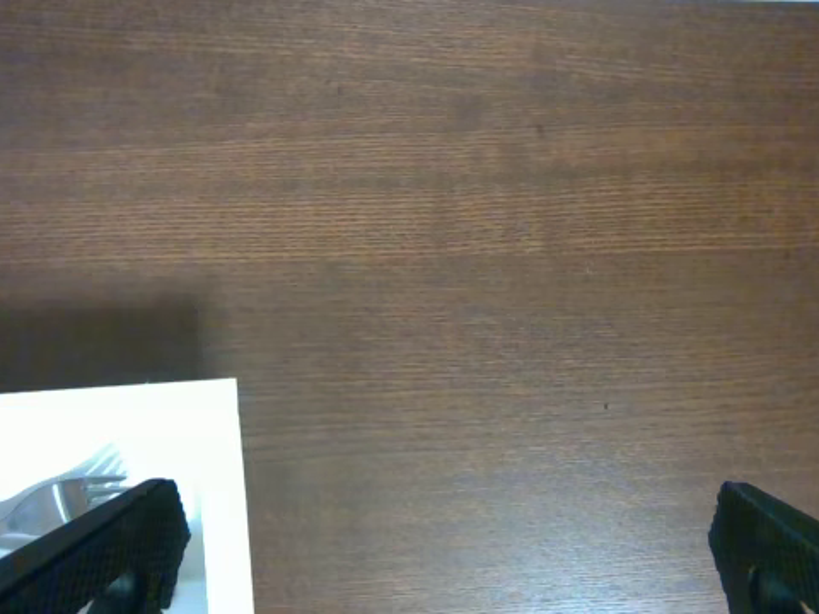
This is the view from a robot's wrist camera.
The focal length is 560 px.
<question>The fork at pixel column 55, row 502 left of the gripper? Yes or no?</question>
<answer>Yes</answer>
<question>I want to know how far the fork at pixel column 55, row 502 is from the camera. Use centimeters. No need to be exact. Say it as you would aloud.</question>
<answer>Twenty-seven centimetres</answer>
